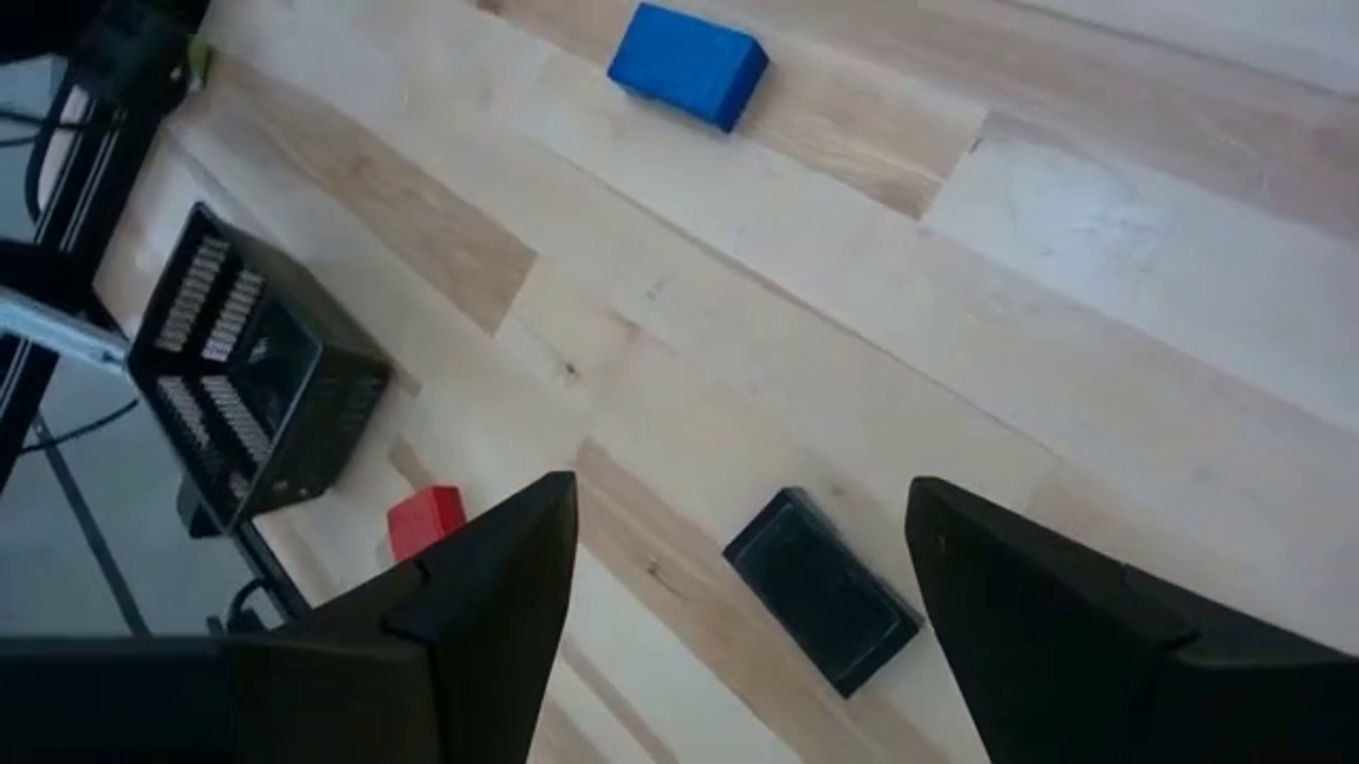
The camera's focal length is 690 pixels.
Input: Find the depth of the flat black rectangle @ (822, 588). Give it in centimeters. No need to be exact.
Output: 23 centimeters
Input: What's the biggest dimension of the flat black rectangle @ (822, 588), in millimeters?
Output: 61 millimeters
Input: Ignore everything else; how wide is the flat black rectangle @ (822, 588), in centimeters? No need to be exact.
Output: 3 centimeters
